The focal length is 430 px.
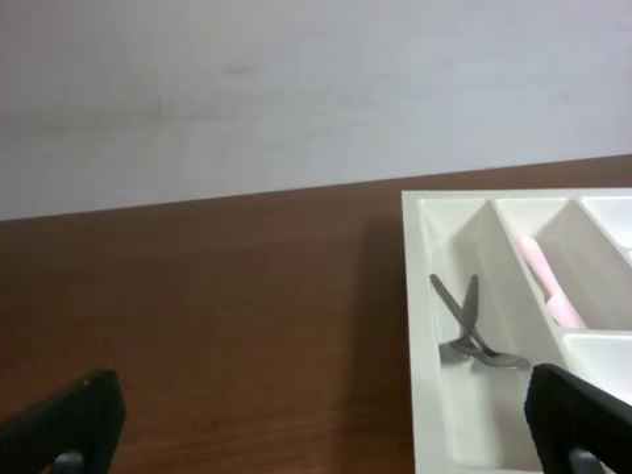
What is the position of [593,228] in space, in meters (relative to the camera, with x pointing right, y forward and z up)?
(0.257, 0.386, 0.008)

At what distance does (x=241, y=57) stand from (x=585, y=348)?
1.592 feet

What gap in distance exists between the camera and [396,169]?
62.5cm

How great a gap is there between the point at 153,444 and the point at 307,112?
1.430 feet

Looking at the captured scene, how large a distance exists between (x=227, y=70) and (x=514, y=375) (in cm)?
47.2

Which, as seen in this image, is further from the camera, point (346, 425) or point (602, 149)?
point (602, 149)

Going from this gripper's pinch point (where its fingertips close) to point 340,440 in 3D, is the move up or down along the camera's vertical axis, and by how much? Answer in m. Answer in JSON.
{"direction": "down", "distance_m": 0.096}

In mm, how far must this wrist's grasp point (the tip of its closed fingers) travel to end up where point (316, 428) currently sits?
208

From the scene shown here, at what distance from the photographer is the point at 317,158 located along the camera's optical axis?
2.001 ft

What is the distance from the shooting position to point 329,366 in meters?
0.33

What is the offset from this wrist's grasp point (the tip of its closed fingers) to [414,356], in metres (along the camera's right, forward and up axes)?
(0.062, 0.179, -0.043)

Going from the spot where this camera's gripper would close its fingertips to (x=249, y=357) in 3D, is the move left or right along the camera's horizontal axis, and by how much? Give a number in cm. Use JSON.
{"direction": "left", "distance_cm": 5.5}

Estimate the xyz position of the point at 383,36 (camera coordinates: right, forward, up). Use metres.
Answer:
(0.087, 0.543, 0.257)

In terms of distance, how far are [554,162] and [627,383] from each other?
17.50 inches

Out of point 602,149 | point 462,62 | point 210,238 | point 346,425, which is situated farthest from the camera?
point 602,149

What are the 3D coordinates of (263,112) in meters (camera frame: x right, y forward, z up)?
(-0.069, 0.574, 0.166)

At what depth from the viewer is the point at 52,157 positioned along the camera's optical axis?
579 millimetres

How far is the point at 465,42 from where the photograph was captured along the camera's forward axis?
0.56 m

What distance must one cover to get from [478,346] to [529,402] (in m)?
0.25

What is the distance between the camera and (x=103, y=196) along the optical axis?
1.997 ft

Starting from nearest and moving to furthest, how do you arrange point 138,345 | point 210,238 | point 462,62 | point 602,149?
point 138,345
point 210,238
point 462,62
point 602,149

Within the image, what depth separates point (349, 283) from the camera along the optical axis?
417mm

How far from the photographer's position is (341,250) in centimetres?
46.9

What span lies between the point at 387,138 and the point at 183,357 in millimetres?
406

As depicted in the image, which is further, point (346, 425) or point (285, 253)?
point (285, 253)

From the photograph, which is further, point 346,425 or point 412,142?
point 412,142

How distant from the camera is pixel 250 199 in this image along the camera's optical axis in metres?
0.61
